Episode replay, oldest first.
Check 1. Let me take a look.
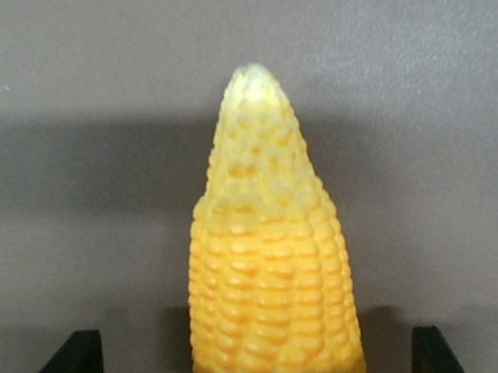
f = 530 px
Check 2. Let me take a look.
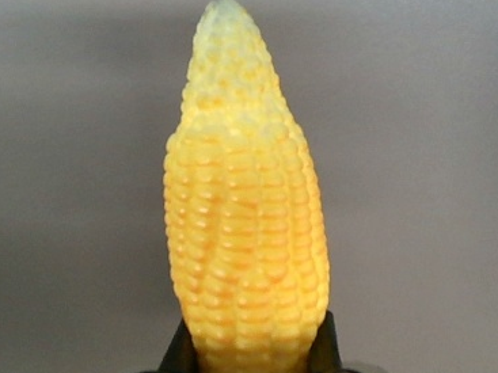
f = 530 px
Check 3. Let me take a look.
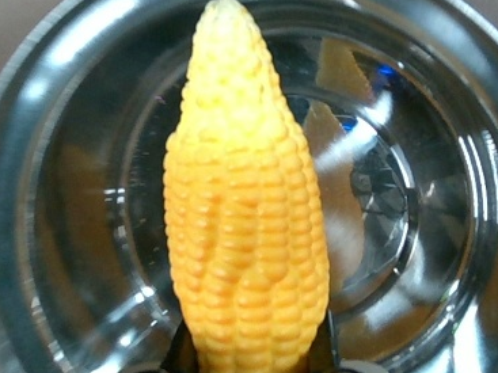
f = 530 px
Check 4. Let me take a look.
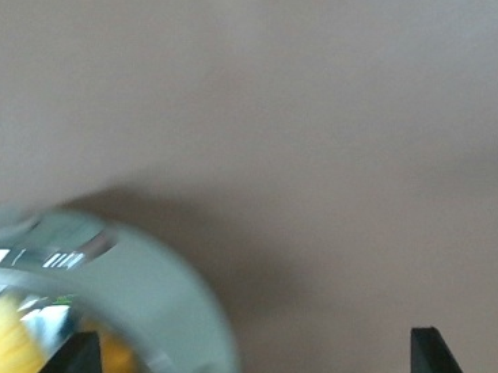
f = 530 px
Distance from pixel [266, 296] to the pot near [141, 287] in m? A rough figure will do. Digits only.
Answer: 0.12
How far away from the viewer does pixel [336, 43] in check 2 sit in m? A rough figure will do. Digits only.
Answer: 0.29
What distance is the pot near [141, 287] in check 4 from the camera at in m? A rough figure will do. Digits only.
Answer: 0.33
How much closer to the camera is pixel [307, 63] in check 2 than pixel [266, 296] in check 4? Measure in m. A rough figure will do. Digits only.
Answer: 0.12
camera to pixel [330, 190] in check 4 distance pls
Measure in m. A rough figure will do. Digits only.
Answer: 0.39
